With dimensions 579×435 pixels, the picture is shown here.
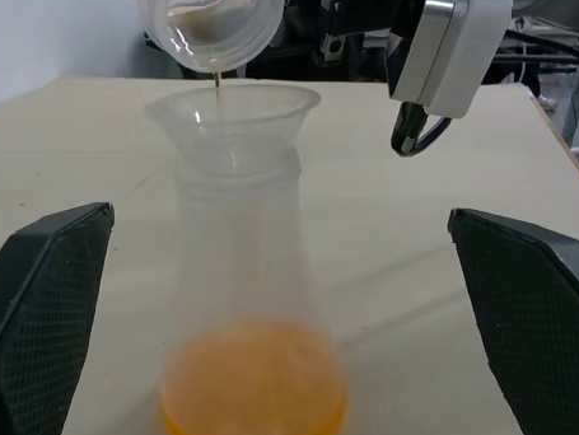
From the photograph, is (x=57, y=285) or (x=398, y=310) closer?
(x=57, y=285)

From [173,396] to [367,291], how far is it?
13.9 centimetres

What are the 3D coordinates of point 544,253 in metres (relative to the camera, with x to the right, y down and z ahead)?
(0.037, 0.005, 0.076)

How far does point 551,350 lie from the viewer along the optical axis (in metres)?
0.074

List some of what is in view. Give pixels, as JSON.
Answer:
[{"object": "funnel", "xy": [233, 120]}, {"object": "bottle", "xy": [243, 304]}, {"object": "orange liquid", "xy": [255, 403]}]

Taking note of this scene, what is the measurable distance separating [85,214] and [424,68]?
12.9 centimetres

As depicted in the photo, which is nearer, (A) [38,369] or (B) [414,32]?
(A) [38,369]

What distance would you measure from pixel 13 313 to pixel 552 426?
0.243 feet

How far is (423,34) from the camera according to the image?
16.4cm

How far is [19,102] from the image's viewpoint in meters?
0.742

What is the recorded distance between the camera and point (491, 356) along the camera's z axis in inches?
3.52

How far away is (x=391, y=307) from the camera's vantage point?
0.308 m

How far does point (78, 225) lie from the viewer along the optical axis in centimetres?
8.0

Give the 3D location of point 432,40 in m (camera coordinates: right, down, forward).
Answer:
(0.046, -0.058, 0.165)

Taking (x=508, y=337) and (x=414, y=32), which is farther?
(x=414, y=32)

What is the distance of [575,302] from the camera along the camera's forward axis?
0.070m

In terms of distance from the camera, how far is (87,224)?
0.084 m
